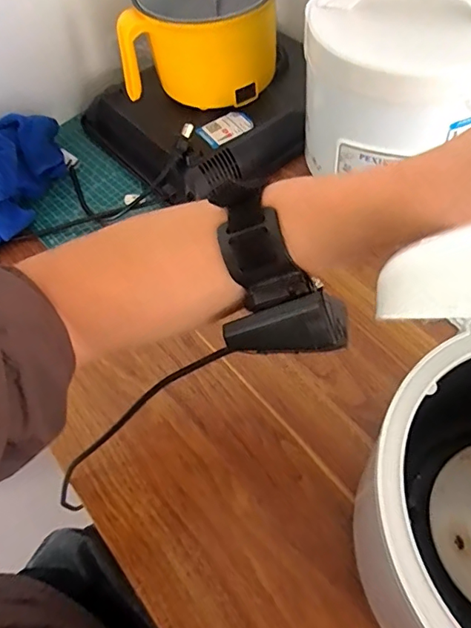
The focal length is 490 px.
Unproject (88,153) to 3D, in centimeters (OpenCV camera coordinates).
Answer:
(-20.4, -22.3, 67.5)

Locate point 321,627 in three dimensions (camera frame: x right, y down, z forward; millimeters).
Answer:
(64, 230, 380)

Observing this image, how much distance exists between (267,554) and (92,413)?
211 millimetres

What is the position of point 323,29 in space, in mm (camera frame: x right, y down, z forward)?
(89, -290, 478)

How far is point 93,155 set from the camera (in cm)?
67.4

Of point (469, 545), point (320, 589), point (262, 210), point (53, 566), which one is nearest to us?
point (262, 210)

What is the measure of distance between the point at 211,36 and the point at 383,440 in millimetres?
464

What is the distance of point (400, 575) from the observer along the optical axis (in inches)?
9.41

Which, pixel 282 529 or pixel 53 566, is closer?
pixel 282 529

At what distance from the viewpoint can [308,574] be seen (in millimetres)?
397

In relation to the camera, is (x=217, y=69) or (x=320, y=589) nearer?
(x=320, y=589)

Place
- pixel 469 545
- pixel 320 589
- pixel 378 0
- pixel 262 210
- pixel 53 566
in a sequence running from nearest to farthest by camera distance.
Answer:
pixel 262 210 < pixel 469 545 < pixel 320 589 < pixel 378 0 < pixel 53 566

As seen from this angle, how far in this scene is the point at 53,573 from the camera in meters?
0.550

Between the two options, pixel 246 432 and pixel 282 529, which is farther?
pixel 246 432

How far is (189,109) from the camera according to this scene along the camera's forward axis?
0.644 meters

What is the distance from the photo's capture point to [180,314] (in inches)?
11.85

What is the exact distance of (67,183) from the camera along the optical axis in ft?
2.157

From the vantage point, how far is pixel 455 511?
0.338m

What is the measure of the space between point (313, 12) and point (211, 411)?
1.328 feet

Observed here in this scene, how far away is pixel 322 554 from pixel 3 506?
81.3 cm

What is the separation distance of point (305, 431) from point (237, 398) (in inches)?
2.80

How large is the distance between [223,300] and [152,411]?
0.722 ft

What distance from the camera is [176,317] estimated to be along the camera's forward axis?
30.3cm
